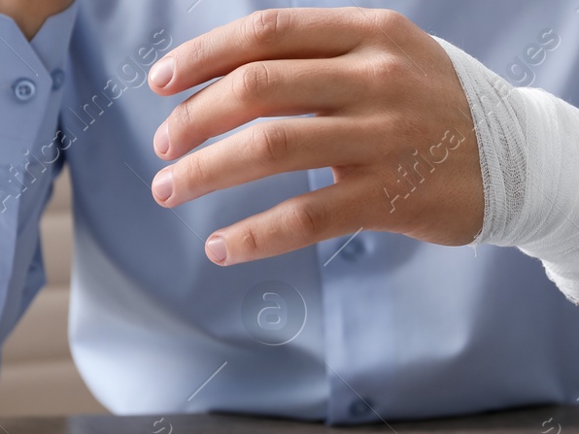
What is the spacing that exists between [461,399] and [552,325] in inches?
3.7

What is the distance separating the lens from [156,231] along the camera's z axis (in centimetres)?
104

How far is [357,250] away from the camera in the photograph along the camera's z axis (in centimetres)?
99

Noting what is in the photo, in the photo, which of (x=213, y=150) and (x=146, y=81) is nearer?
(x=213, y=150)

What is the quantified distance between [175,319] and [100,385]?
93 millimetres

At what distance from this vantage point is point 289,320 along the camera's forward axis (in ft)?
3.32

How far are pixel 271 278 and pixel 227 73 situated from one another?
36cm

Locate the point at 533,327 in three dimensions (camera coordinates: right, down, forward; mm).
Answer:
(171, 78, 1010)

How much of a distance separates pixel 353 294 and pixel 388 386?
0.22ft

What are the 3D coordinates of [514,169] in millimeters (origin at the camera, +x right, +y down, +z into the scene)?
(109, -23, 698)

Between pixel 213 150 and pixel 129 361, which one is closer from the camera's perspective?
pixel 213 150

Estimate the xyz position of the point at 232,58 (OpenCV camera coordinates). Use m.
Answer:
(-0.03, -0.07, 0.66)

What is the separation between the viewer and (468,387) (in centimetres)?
98

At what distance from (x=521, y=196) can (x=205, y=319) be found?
1.26 ft

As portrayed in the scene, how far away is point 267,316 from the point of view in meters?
1.02

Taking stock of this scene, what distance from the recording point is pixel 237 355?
3.37ft

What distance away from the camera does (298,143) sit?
0.64 meters

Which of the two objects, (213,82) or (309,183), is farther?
(309,183)

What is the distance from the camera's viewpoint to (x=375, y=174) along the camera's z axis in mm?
658

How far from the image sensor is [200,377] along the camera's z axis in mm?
1038

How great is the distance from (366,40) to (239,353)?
1.33ft
